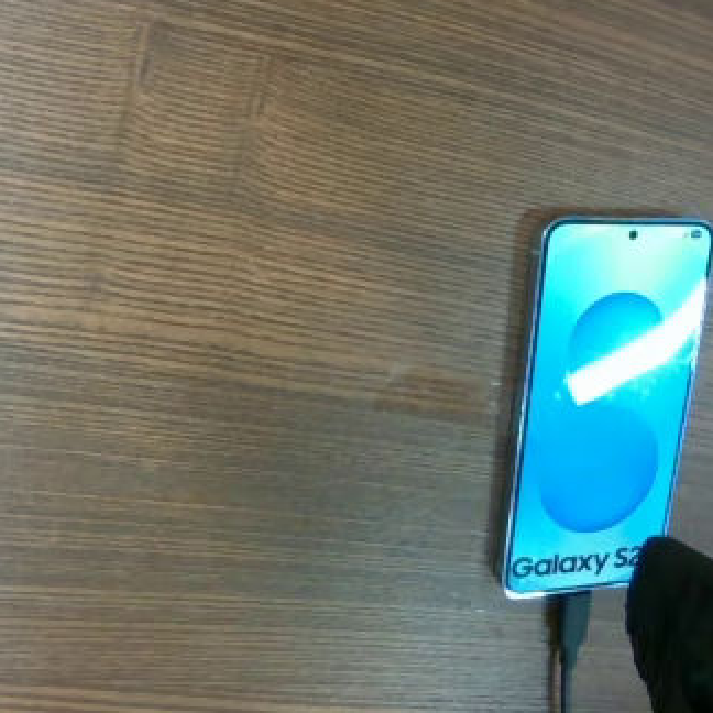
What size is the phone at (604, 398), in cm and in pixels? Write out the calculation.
Real size ≈ 14.3 cm
Edge pixels: (576, 589), (631, 221)
Size in pixels = √((631 - 576)² + (589 - 221)²) = 372 px
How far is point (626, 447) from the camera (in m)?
0.269
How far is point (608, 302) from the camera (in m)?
0.254
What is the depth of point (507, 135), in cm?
23.9
